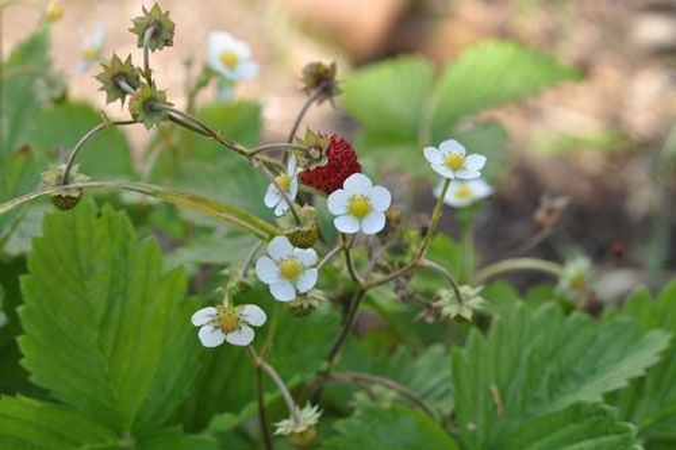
Between the ripe strawberry and the thin green stem at pixel x=383, y=384, the one that comes first in depth is the ripe strawberry.
Seen from the camera, the serrated green leaf at pixel x=106, y=320 lies at a depth of 30.9 cm.
The small white flower at pixel x=227, y=323 lies at roughly 27.3 cm from the camera.
The spot at pixel x=135, y=97 is at a depth of 26.3 cm.
The spot at pixel x=325, y=361 sits 31.9 cm from the camera.
Measured from the camera, the spot at pixel x=89, y=260 is 30.9 cm away.
